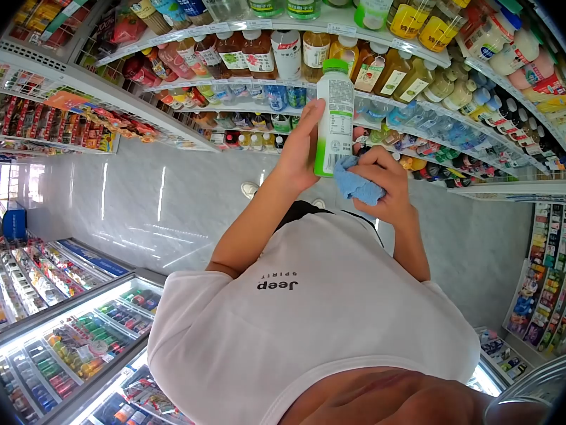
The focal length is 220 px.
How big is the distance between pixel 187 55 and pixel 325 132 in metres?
0.463

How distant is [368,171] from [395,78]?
343 mm

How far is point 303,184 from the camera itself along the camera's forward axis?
1.094 ft

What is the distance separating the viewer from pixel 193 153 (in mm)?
1519

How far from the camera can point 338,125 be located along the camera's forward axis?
11.09 inches

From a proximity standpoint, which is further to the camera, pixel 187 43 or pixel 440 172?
pixel 440 172

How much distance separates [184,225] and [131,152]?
35.85 inches

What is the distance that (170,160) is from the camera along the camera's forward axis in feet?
5.194

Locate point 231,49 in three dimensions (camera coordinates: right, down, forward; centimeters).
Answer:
(-13.2, -42.1, 43.5)

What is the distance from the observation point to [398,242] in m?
0.364

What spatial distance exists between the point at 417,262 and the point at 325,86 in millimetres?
357

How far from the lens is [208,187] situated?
5.132ft

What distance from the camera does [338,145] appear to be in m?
0.289

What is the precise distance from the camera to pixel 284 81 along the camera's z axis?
53.1 centimetres

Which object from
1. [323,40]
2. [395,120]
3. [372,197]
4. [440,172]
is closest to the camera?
[372,197]

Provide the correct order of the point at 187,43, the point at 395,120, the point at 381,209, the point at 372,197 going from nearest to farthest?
1. the point at 372,197
2. the point at 381,209
3. the point at 187,43
4. the point at 395,120

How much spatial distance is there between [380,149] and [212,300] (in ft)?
0.967

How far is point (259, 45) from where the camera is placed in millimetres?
397

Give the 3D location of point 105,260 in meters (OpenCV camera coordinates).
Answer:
(-1.722, 0.462, 1.554)

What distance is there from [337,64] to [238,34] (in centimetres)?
27.4

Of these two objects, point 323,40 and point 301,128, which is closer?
point 301,128

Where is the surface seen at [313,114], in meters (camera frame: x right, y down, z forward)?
(0.043, -0.138, 0.283)

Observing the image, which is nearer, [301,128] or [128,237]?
[301,128]
